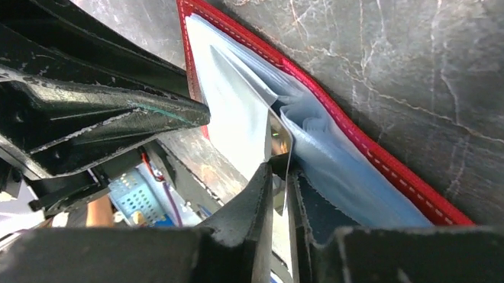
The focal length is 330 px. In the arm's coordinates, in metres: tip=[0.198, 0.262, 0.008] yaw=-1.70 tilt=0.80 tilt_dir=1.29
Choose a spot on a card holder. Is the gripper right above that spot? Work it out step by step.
Card holder: at (197, 11)
Where the gripper would land: (293, 158)
Gap right in the image: about -0.051 m
Gap up in the image: about 0.055 m
Image right, in the arm's axes = (cos(yaw), sin(yaw)) = (cos(-1.70), sin(-1.70)) = (-0.129, -0.992)
Image up, in the arm's axes = (-sin(yaw), cos(yaw)) = (0.992, -0.129)
Move = gap right * image right + gap up * image up = -0.051 * (-0.129, -0.992) + 0.055 * (0.992, -0.129) = (0.061, 0.043) m
Goal = tip + move = (0.198, 0.262) + (0.061, 0.043) = (0.259, 0.305) m
Length of the move = sqrt(0.061^2 + 0.043^2) = 0.075 m
Lined up (within 0.02 m)? 0.075 >= 0.02, so no
